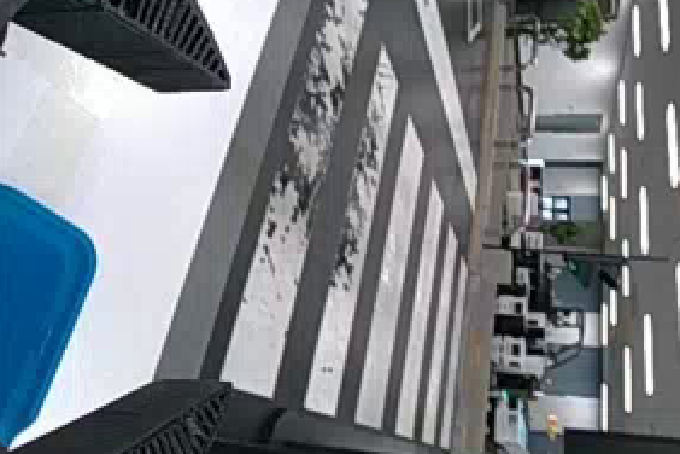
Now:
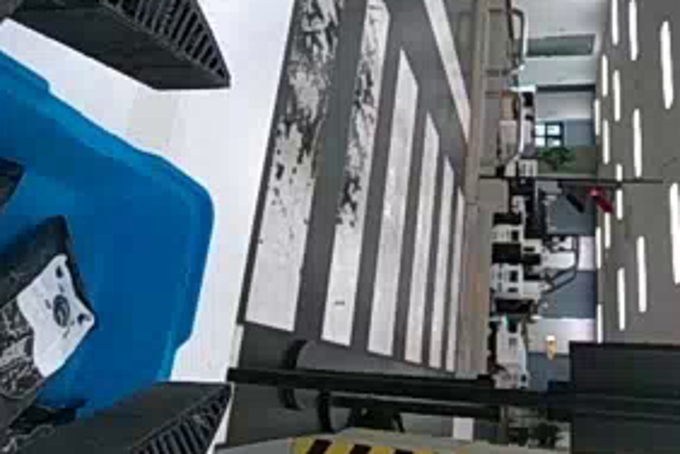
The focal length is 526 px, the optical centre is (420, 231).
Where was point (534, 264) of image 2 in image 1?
[537, 338]
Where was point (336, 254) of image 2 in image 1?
[326, 318]
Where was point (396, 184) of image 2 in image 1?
[396, 249]
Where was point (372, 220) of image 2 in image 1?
[368, 285]
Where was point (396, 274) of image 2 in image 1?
[391, 341]
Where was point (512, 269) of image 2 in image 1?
[514, 342]
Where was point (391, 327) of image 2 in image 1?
[382, 398]
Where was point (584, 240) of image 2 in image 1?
[589, 316]
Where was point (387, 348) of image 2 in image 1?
[376, 421]
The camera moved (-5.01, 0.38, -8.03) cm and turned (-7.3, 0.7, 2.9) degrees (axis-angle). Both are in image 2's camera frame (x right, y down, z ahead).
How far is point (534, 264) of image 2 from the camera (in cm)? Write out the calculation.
In image 1: (537, 338)
Lens distortion: small
With the camera's turn undone = (537, 338) rotated by (7.3, -0.7, -2.9) degrees = (532, 264)
Parallax in x = 532 − 534 = -2 px, too small to triangulate
Depth ≈ 1006.4 cm
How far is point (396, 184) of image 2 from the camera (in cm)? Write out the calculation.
In image 1: (396, 249)
Lens distortion: small
With the camera's turn undone = (396, 249) rotated by (7.3, -0.7, -2.9) degrees = (389, 183)
Parallax in x = 389 − 396 = -7 px, too small to triangulate
Depth ≈ 386.1 cm
